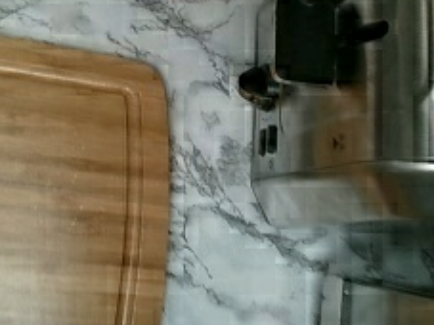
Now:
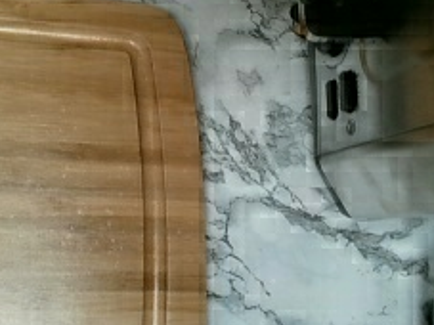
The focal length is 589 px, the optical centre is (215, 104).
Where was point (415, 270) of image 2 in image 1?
[318, 268]
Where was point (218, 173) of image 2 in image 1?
[182, 186]
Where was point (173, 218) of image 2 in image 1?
[146, 217]
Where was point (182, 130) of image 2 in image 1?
[157, 155]
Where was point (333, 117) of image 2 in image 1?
[262, 155]
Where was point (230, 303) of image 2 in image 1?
[182, 281]
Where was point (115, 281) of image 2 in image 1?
[102, 258]
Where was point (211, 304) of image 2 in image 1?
[168, 281]
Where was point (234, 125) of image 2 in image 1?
[196, 152]
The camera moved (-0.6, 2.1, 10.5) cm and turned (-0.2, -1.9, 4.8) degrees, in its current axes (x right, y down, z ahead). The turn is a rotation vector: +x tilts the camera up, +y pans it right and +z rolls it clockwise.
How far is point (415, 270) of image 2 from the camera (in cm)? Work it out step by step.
Match in image 1: (318, 268)
Lens distortion: small
With the camera's turn undone = (318, 268) rotated by (0.2, 1.9, -4.8) degrees = (352, 257)
Parallax in x = 352 - 415 = -63 px
Pixels from centre = 352 - 215 = 137 px
Depth = (focal length · move right - pixels from centre · move ahead) / parallax = (589 · (-0.6) - 137 · 10.5) / (-63) = (-353.4 - 1438.5) / (-63) = -1791.9 / (-63) = 28.4 cm
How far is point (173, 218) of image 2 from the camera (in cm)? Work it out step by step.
Match in image 1: (146, 217)
Lens distortion: small
With the camera's turn undone = (146, 217) rotated by (0.2, 1.9, -4.8) degrees = (175, 219)
Parallax in x = 175 - 173 = 2 px, too small to triangulate
Depth ≈ 24.8 cm
